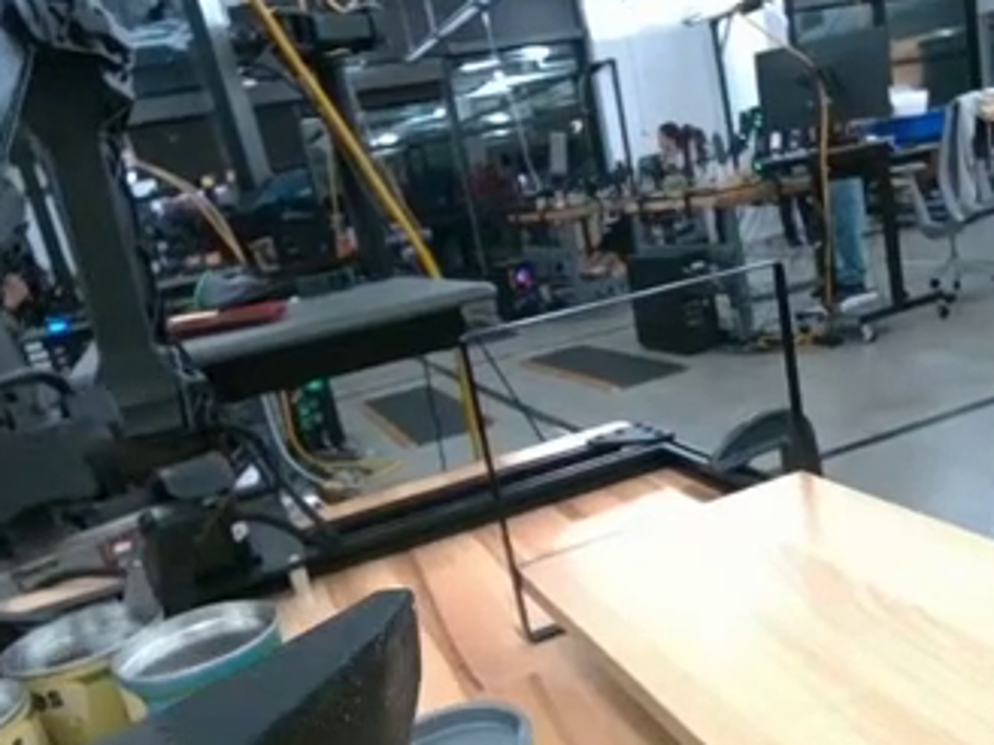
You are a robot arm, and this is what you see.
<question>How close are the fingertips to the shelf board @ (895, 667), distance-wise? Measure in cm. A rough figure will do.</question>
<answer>It measures 31 cm.</answer>
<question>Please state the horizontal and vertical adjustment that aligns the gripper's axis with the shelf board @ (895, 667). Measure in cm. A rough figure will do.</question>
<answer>The gripper should go 9 cm right and 16 cm down.</answer>
